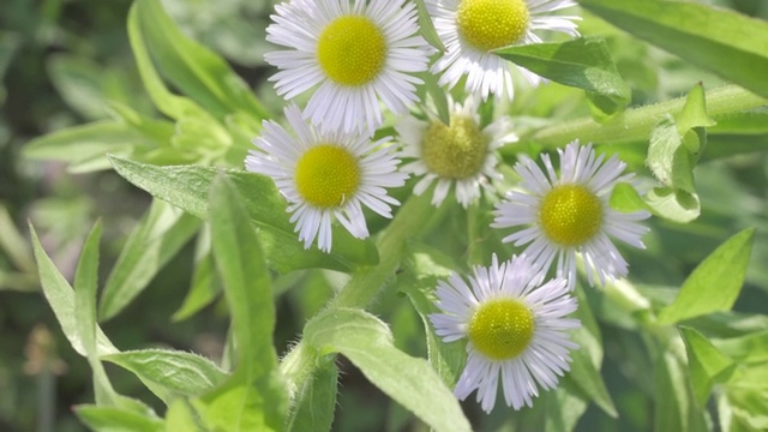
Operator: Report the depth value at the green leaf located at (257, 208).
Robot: about 16.0 centimeters
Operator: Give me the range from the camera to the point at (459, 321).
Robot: about 15.6 centimeters
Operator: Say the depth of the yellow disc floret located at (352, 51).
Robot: about 15.9 centimeters
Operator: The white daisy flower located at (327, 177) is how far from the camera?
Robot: about 16.0 centimeters
